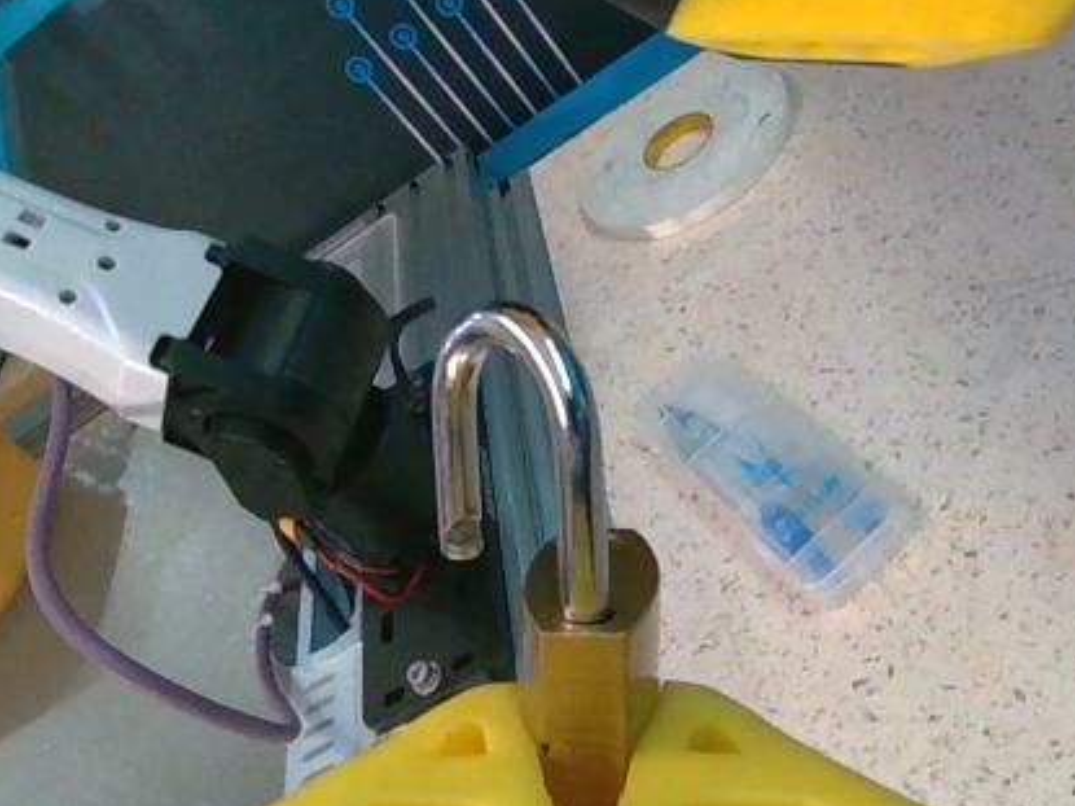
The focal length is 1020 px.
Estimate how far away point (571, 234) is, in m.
0.560
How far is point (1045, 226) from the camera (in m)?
0.382
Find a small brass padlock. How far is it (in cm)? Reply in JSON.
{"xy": [589, 636], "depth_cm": 7.7}
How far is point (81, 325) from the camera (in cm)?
34.6
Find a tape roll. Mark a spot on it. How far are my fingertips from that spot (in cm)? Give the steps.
Where the fingertips would meet: pixel (593, 750), depth ~ 9.3 cm
Tape roll: pixel (667, 143), depth ~ 54.8 cm
Ahead = object depth - fingertip depth = 54.8 - 9.3 = 45.5 cm
Right of the fingertips ~ 4.6 cm
Down from the fingertips ~ -15.8 cm
Total distance = sqrt(ahead**2 + right**2 + down**2) = sqrt(45.5**2 + 4.6**2 + (-15.8)**2) = 48.4 cm
